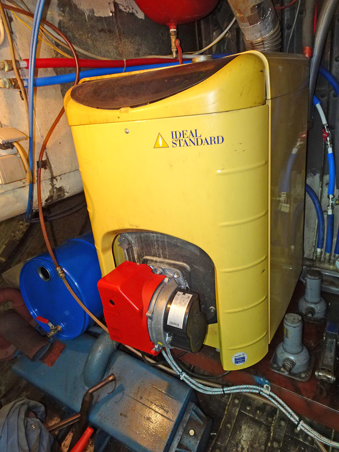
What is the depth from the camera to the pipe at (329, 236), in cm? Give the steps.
Edge pixels: (331, 214), (328, 253)
Real size across the view ~ 16.8 cm
Size in the image = sqrt((331 - 328)**2 + (253 - 214)**2) = 39 px
Focal length ~ 310 px
Distance from the camera = focal length * real size / size in the image = 310 * 16.8 / 39 = 133.5 cm
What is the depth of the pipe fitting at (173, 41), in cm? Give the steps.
Edge pixels: (172, 26), (175, 58)
Real size across the view ~ 12.8 cm
Size in the image = sqrt((175 - 172)**2 + (58 - 26)**2) = 32 px
Distance from the camera = focal length * real size / size in the image = 310 * 12.8 / 32 = 124.0 cm
